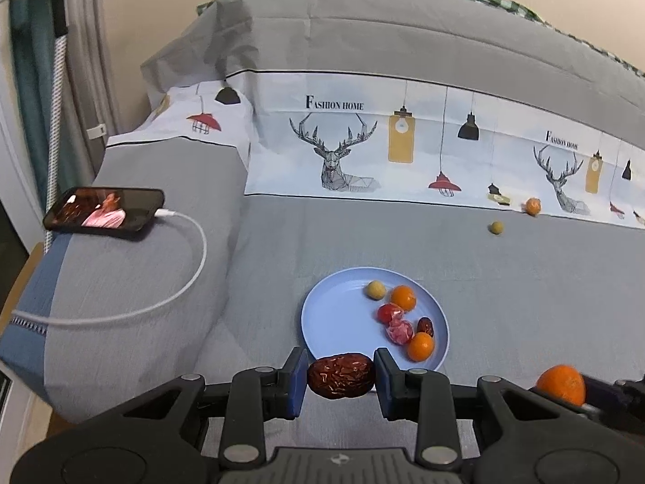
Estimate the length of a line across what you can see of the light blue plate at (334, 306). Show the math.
Real span ≈ 20.4 cm
Opposite edges: (301, 307), (448, 324)
Span in the image = √((448 − 301)² + (324 − 307)²) = 148 px
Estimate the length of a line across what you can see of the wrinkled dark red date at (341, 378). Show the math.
Real span ≈ 1.8 cm
Opposite edges: (339, 354), (343, 398)
Span in the image = √((343 − 339)² + (398 − 354)²) = 44 px
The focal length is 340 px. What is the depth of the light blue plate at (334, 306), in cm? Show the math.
Depth = focal length × real span ÷ span in the image = 340 × 20.4 ÷ 148 = 46.9 cm
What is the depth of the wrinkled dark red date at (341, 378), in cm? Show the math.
Depth = focal length × real span ÷ span in the image = 340 × 1.8 ÷ 44 = 13.9 cm
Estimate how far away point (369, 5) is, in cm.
55.1
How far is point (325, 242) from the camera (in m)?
0.570
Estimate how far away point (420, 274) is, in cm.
54.1
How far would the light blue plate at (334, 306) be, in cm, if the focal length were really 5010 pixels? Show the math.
Depth = focal length × real span ÷ span in the image = 5010 × 20.4 ÷ 148 = 690.6 cm
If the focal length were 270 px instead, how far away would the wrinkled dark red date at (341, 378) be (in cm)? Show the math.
Depth = focal length × real span ÷ span in the image = 270 × 1.8 ÷ 44 = 11.0 cm
